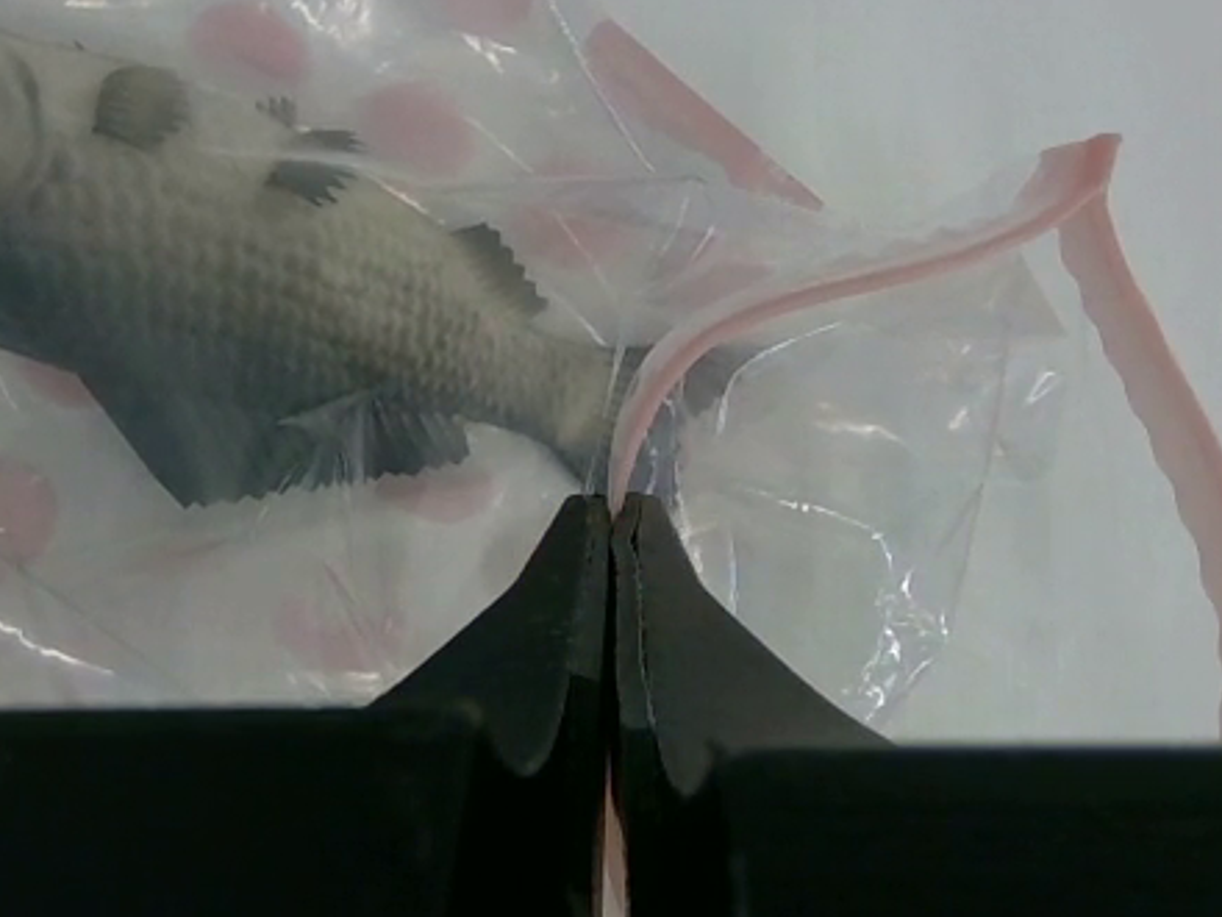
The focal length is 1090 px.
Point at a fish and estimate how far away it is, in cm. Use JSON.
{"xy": [151, 232], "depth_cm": 21.6}
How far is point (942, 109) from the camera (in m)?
0.32
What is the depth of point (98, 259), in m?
0.21
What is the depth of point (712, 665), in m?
0.09
